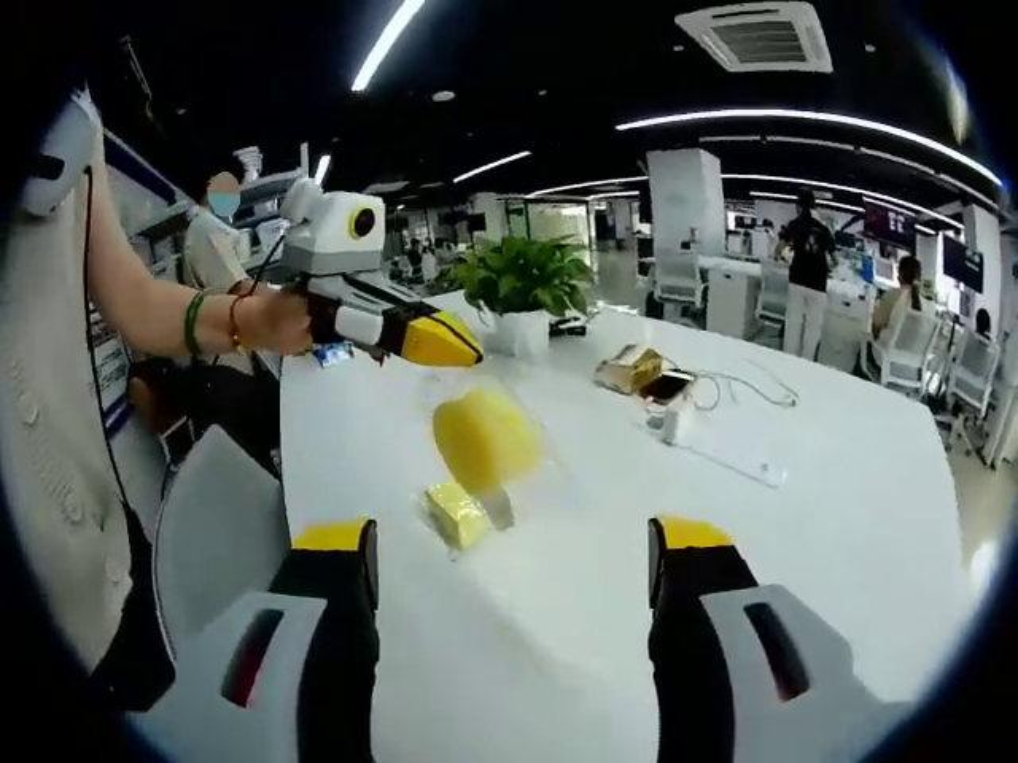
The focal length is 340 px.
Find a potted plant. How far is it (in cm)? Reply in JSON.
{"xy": [525, 278], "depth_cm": 79.9}
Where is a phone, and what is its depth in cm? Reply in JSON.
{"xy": [670, 385], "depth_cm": 65.1}
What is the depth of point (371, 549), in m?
0.092
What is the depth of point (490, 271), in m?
0.812
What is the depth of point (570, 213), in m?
5.404
